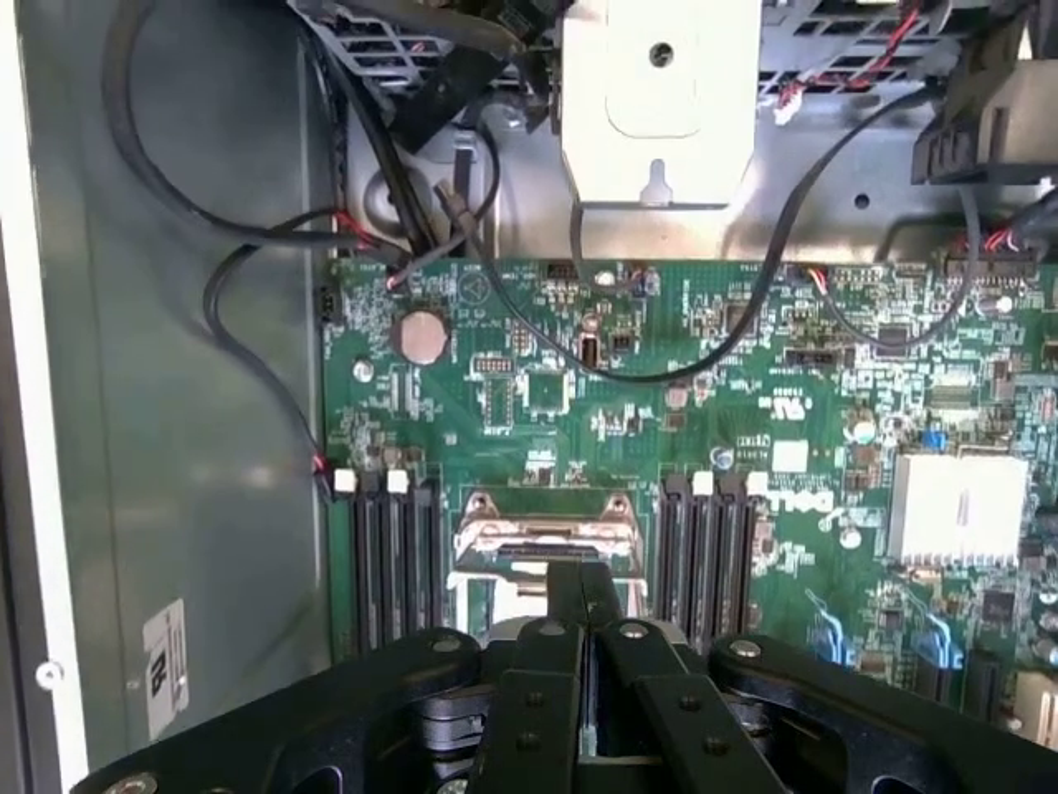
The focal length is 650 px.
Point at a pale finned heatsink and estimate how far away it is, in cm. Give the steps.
Position in the image: (956, 505)
Endpoints: (891, 511), (1024, 511)
Size in pixels = 1024 - 891 = 133 px
Actual size ≈ 5.1 cm
Depth = focal length × actual size / size in pixels = 650 × 5.1 / 133 = 24.9 cm
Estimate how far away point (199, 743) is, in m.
0.078
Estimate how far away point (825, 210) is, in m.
0.257
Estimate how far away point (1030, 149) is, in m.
0.168
